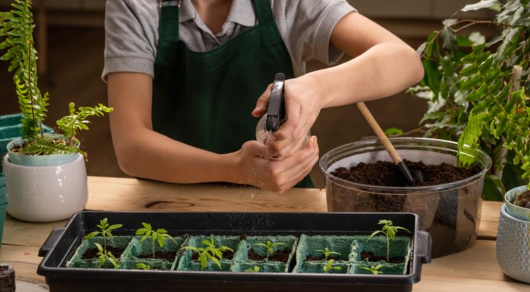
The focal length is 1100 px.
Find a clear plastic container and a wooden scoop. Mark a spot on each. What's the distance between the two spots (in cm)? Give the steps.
Clear plastic container: pixel (423, 201), depth ≈ 174.7 cm
Wooden scoop: pixel (390, 147), depth ≈ 189.0 cm
Difference across the image ≈ 9.2 cm
Depth difference = 189.0 - 174.7 = 14.3 cm
Distance = √(difference across the image² + depth difference²) = √(9.2² + 14.3²) = 17.0 cm
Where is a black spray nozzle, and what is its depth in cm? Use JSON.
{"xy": [276, 104], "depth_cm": 165.3}
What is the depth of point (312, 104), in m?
1.830
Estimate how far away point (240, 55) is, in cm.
225.0
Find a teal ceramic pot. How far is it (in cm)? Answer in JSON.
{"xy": [37, 157], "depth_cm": 187.6}
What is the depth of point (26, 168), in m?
1.872
